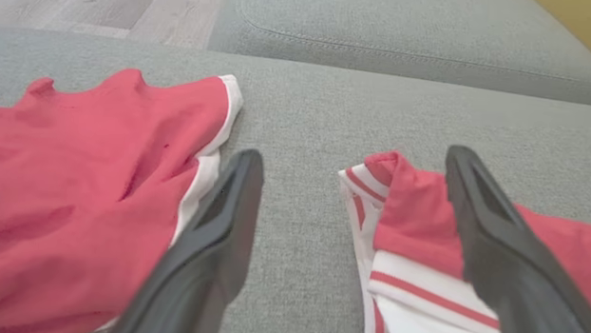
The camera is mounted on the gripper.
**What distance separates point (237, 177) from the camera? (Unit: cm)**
Close to 9.6 cm.

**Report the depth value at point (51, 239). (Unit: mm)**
Roughly 177 mm from the viewpoint.

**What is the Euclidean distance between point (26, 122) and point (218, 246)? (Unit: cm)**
Somewhere around 22.6 cm.

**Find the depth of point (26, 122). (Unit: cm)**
26.2 cm.

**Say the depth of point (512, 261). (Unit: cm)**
Close to 7.2 cm.

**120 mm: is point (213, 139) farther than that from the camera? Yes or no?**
Yes.

